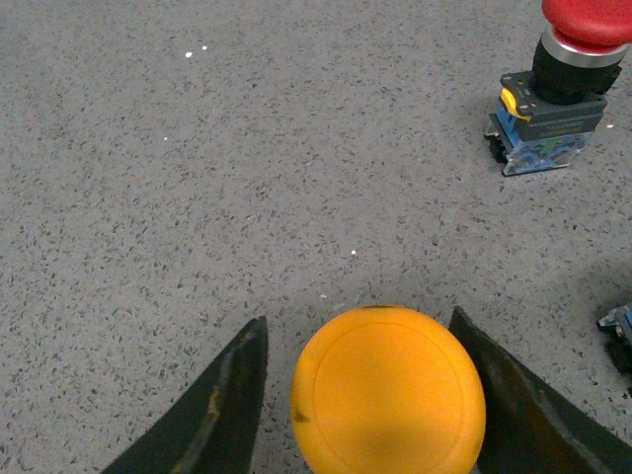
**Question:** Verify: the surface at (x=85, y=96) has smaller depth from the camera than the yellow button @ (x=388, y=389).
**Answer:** no

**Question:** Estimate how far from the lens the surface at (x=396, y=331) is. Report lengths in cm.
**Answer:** I'd say 8.1 cm.

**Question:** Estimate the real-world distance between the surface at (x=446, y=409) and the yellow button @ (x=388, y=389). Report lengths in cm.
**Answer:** Straight line: 1.1 cm.

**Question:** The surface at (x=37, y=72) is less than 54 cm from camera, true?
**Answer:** yes

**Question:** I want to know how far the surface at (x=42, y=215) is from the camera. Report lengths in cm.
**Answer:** About 20.8 cm from the camera.

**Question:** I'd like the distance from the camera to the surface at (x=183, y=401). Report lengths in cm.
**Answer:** Its depth is about 6.9 cm.

